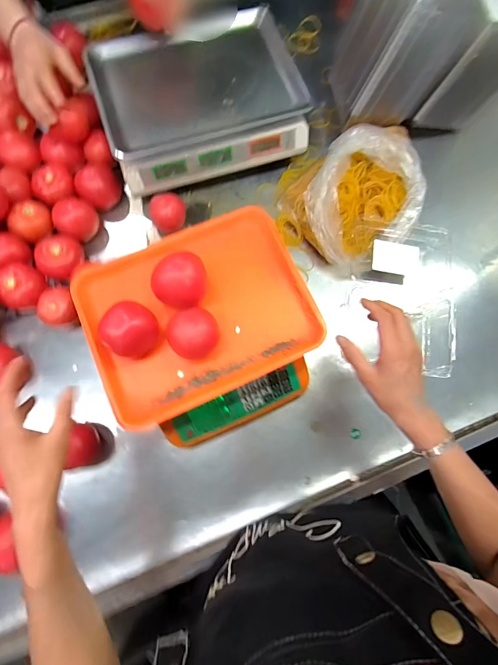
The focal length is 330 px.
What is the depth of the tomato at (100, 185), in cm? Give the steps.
Edge pixels: (74, 186), (121, 186)
Real size ≈ 8.4 cm
Size in the image = 121 − 74 = 47 px
Distance = focal length × real size / size in the image = 330 × 8.4 / 47 = 59.0 cm
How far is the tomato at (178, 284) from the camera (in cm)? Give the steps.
Edge pixels: (179, 252), (179, 309)
Real size ≈ 7.6 cm
Size in the image = 309 − 252 = 57 px
Distance = focal length × real size / size in the image = 330 × 7.6 / 57 = 44.0 cm
